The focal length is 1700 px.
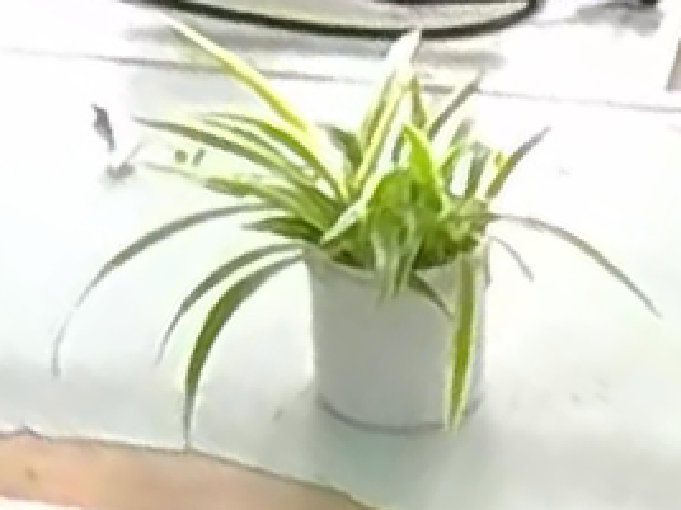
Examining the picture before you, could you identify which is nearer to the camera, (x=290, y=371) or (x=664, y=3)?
(x=290, y=371)

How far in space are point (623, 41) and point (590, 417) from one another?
514 mm

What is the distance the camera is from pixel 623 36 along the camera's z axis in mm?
1334

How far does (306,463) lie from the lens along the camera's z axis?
2.835 ft

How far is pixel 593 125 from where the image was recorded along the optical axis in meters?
1.112

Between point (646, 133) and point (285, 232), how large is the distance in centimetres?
35.9

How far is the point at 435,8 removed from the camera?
1.389m

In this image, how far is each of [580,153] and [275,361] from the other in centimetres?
26.3

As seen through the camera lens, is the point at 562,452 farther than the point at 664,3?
No

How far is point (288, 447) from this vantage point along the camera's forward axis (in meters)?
0.876

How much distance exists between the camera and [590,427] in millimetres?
886

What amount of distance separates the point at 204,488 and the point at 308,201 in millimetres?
152

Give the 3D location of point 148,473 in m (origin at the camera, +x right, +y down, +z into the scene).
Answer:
(-0.096, 0.109, 0.858)

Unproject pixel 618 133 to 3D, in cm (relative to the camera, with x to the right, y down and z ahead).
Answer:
(18.2, -8.0, 111.0)

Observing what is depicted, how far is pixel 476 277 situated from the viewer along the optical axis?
2.737 ft

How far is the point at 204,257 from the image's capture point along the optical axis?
2.813ft

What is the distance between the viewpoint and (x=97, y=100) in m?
1.227

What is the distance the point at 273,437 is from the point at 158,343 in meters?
0.077

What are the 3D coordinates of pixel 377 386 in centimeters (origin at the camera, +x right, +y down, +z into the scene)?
(1.9, 6.6, 85.3)

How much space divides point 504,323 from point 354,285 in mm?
128
